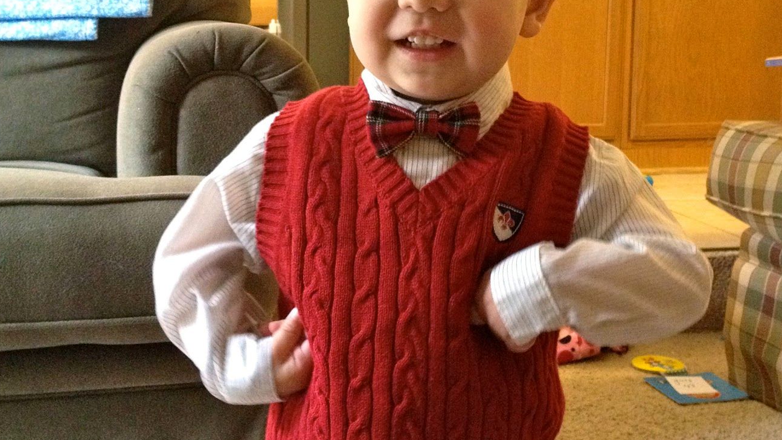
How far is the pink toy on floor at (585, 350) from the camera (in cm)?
208.2
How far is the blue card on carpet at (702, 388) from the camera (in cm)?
190.2
